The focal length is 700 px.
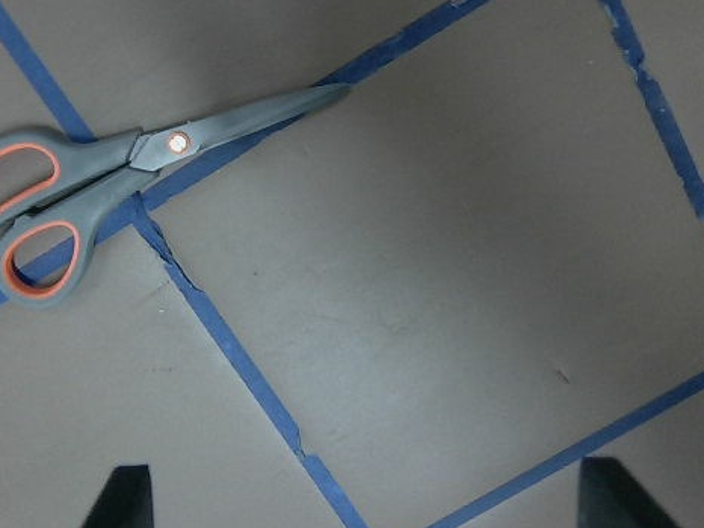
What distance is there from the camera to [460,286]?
1.172ft

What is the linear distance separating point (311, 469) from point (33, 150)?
0.215 m

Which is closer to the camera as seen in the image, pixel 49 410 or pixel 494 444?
pixel 49 410

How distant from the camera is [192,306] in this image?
1.125 ft

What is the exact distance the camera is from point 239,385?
35.9cm

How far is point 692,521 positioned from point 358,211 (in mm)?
269

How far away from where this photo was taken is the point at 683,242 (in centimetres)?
36.5

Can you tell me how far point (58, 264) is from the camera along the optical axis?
12.84 inches

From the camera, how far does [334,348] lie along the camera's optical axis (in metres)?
0.359

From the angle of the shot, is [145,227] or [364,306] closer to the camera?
[145,227]

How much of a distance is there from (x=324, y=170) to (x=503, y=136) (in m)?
0.087

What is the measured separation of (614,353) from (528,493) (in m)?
0.092

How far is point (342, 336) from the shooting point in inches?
14.08

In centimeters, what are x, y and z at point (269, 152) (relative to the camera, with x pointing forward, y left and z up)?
(32.5, 3.9, 5.3)

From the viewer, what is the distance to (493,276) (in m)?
0.358

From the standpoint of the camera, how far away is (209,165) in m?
0.323

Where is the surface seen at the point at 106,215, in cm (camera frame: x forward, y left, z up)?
(31.9, 11.4, 2.2)

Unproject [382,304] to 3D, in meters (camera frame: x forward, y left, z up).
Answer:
(0.355, -0.015, -0.020)

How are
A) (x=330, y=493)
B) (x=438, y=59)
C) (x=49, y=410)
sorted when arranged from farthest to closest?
(x=330, y=493)
(x=49, y=410)
(x=438, y=59)

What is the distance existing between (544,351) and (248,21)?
223 millimetres

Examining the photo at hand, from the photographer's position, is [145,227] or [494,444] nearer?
[145,227]

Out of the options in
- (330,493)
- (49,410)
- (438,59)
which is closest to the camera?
(438,59)

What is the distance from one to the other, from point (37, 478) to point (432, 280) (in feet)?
0.752
